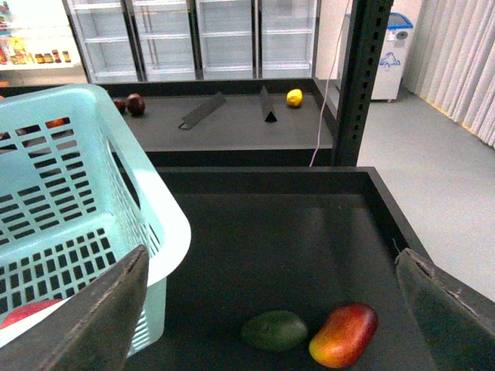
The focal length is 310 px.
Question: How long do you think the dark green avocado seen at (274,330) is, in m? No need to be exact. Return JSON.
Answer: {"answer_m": 0.10}

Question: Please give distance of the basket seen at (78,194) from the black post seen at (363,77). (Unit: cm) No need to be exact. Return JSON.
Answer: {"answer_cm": 61}

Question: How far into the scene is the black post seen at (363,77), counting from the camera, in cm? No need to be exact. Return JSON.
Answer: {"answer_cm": 68}

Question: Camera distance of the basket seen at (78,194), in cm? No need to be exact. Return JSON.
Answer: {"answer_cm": 41}

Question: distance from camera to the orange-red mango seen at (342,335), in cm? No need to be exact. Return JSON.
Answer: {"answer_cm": 43}

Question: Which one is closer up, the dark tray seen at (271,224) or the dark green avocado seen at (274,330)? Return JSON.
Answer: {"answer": "dark green avocado"}

